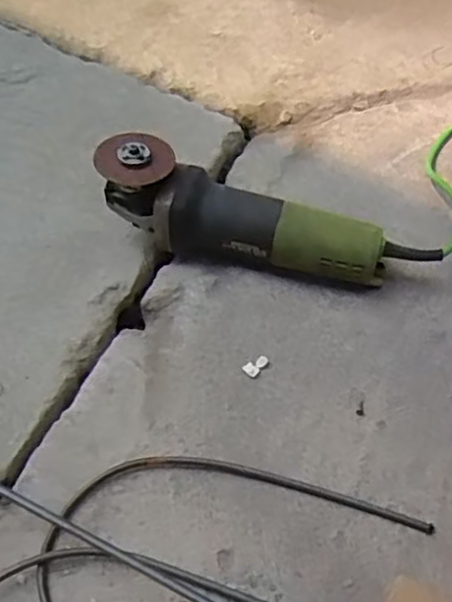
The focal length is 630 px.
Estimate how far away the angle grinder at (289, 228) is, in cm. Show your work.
Edge pixels: (110, 136), (438, 261)
True span ≈ 34.8 cm
Apparent span = √((438 - 110)² + (261 - 136)²) = 351 px
Distance = focal length × true span / apparent span = 630 × 34.8 / 351 = 62.5 cm
